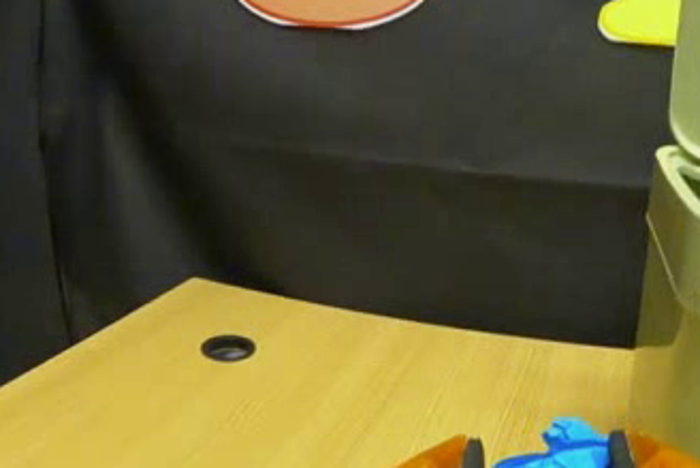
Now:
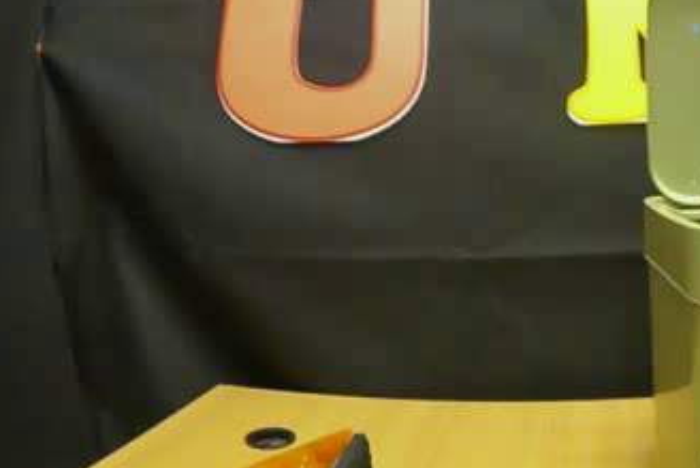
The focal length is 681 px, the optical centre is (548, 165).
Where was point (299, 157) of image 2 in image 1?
[300, 41]
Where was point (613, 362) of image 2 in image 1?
[604, 306]
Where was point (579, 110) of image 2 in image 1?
[610, 23]
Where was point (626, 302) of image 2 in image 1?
[629, 243]
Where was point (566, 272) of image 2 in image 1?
[570, 198]
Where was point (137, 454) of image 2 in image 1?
[107, 343]
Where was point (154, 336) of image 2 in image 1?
[135, 220]
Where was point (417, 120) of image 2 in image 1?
[430, 13]
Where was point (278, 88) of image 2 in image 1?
out of view
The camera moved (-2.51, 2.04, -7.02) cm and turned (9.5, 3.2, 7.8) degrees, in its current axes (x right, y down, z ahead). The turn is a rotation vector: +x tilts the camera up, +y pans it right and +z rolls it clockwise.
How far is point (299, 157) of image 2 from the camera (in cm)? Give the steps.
Same point in image 1: (300, 41)
Lens distortion: too large to triangulate
Estimated depth ≈ 77.5 cm
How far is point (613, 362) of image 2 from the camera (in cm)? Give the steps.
Same point in image 1: (604, 306)
Lens distortion: too large to triangulate
Estimated depth ≈ 78.3 cm
